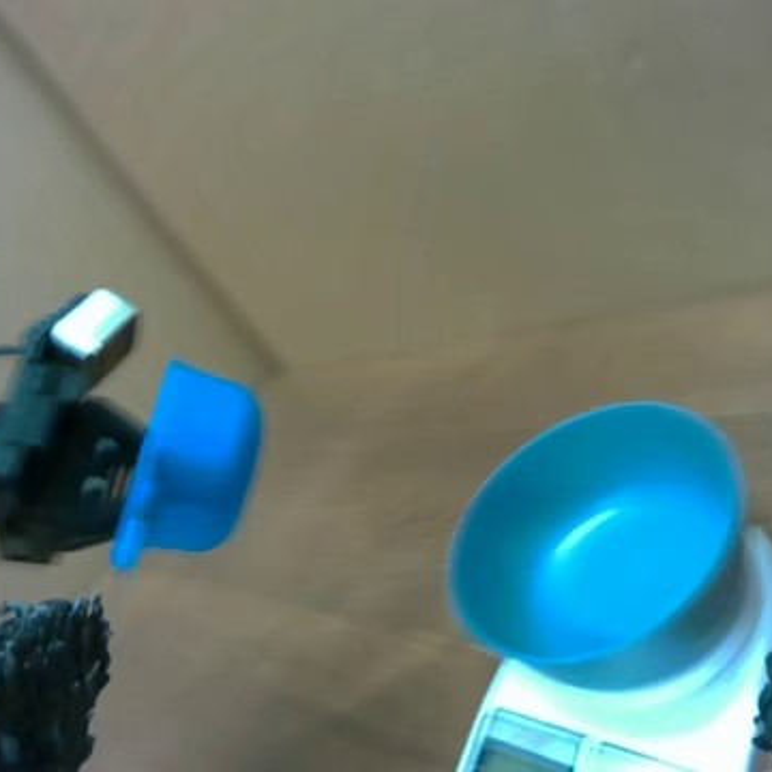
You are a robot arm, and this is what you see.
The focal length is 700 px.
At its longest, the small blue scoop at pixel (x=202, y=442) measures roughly 0.079 meters.
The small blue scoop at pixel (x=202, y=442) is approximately 0.048 meters in width.
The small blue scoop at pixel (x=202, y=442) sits 0.306 meters from the camera.
